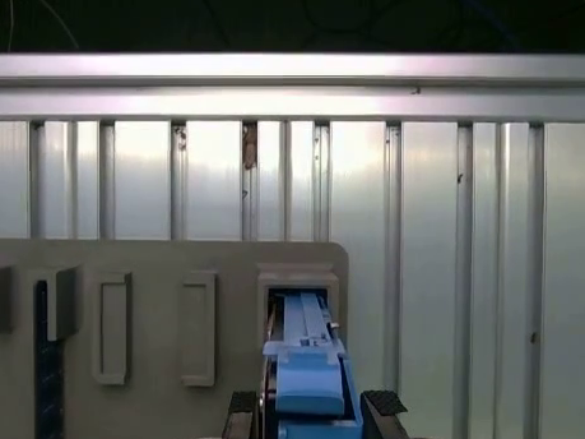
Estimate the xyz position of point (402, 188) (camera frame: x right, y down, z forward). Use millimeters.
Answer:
(61, -17, 282)

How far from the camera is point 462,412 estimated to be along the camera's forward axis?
0.938 ft

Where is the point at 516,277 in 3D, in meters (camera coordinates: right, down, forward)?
(0.125, 0.032, 0.284)

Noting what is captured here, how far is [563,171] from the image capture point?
0.926 feet

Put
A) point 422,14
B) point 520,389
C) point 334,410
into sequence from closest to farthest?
point 334,410
point 520,389
point 422,14

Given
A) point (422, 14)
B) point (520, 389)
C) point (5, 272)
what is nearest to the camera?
point (5, 272)

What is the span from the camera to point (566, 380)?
0.28 meters

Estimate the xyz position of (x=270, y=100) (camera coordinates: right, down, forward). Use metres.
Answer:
(-0.012, -0.066, 0.280)

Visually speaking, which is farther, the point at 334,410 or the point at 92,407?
the point at 92,407

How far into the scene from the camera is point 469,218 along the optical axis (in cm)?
28.4

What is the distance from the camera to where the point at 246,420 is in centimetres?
13.3

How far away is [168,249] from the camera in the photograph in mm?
272

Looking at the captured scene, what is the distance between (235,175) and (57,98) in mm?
108

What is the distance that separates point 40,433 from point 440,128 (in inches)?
10.33

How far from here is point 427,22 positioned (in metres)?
1.09

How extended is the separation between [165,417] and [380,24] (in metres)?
1.00

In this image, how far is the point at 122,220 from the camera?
0.28 m

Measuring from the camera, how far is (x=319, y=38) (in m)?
1.08

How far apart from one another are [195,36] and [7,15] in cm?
41.8

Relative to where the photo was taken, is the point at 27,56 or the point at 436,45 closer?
the point at 27,56

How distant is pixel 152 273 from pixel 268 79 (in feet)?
0.41

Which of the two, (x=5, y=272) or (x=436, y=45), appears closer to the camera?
(x=5, y=272)

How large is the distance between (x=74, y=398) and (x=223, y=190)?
140 mm
